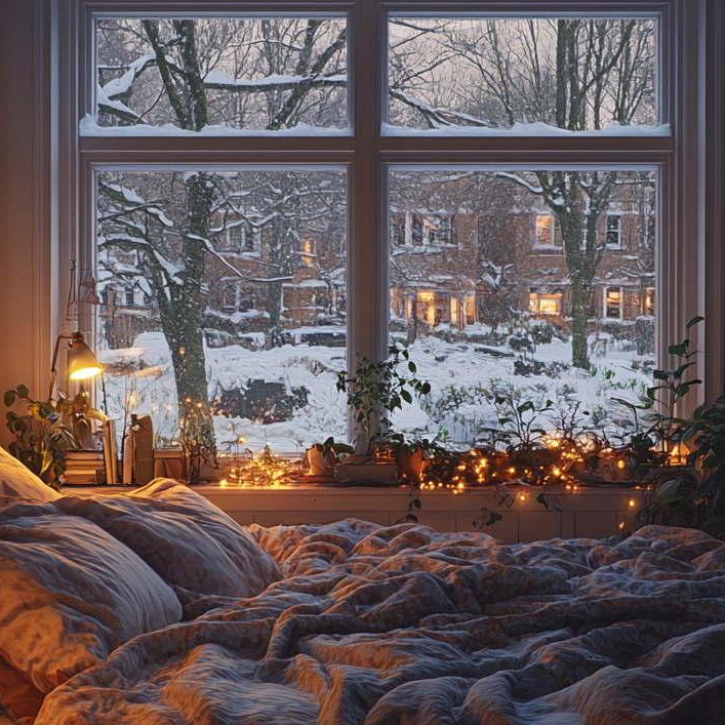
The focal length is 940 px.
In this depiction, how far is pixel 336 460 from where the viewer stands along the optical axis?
3.65 meters

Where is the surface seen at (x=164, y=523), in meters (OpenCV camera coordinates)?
(-0.48, 0.39, 2.28)

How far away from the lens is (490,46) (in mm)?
3995

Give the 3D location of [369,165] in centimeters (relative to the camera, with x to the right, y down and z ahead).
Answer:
(3, -81, 391)

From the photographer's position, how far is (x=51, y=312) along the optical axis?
3723mm

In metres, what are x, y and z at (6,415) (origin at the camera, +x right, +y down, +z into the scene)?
(-1.29, 0.19, 3.40)

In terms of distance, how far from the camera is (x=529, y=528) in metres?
3.56

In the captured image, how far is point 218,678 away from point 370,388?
2.22 m

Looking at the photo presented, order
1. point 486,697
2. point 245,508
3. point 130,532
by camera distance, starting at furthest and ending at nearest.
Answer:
point 245,508
point 130,532
point 486,697

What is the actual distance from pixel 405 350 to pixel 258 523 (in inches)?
37.6

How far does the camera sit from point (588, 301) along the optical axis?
3.99 m

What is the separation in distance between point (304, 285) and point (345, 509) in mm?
990

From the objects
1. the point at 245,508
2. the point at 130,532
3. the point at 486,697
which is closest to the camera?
the point at 486,697

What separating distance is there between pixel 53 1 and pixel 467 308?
2.06 metres

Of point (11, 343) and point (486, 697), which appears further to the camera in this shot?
point (11, 343)

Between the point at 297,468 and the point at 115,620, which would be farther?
the point at 297,468

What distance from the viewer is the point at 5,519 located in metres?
1.92

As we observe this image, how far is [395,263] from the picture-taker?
397 cm

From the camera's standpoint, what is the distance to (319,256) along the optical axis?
396cm

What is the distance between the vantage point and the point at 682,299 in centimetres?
395

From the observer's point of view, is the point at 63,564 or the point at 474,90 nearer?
the point at 63,564

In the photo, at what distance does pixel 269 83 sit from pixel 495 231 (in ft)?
3.69

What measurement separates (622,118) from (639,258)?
59cm
